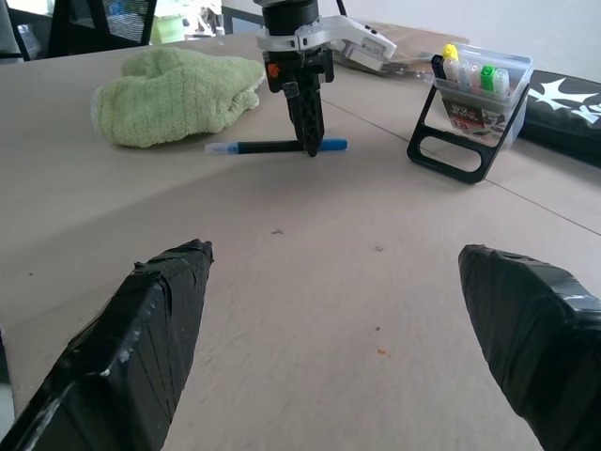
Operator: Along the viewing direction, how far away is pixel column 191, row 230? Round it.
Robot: 0.25 metres
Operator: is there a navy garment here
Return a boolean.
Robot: false
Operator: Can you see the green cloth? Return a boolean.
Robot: true
